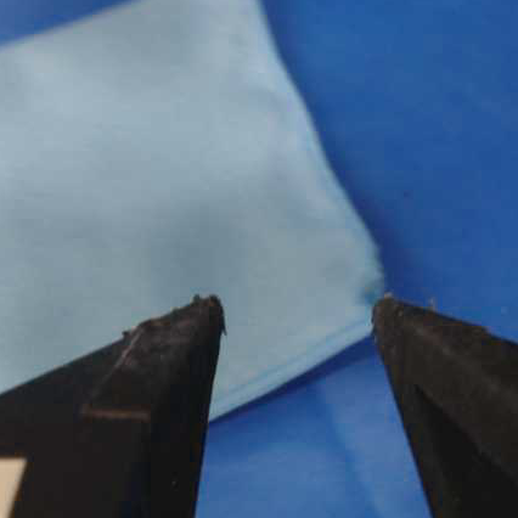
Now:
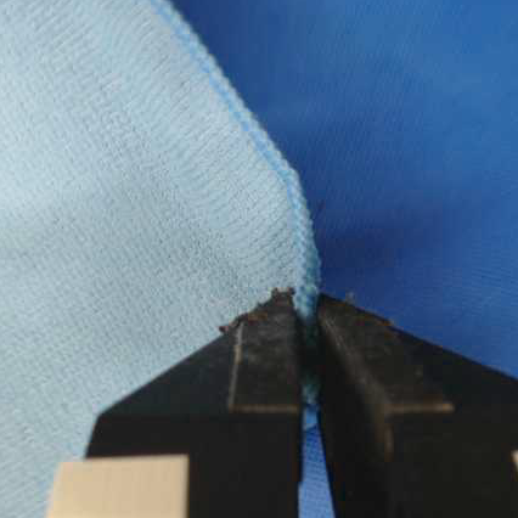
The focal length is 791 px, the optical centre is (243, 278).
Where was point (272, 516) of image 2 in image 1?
on the gripper
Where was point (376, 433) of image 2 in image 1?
on the gripper
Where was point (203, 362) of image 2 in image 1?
on the gripper
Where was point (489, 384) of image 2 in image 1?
on the gripper
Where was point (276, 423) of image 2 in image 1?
on the gripper
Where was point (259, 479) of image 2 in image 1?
on the gripper
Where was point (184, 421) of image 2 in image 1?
on the gripper
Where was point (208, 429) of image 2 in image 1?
on the gripper
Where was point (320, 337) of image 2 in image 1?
on the gripper
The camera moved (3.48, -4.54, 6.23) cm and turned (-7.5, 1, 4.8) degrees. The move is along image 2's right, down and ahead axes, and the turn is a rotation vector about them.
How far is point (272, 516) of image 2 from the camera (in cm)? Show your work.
In image 1: it moves with the camera, so can't triangulate
Depth by eye ≈ 7.7 cm
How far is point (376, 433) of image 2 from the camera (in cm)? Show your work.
In image 1: it moves with the camera, so can't triangulate
Depth by eye ≈ 9.9 cm
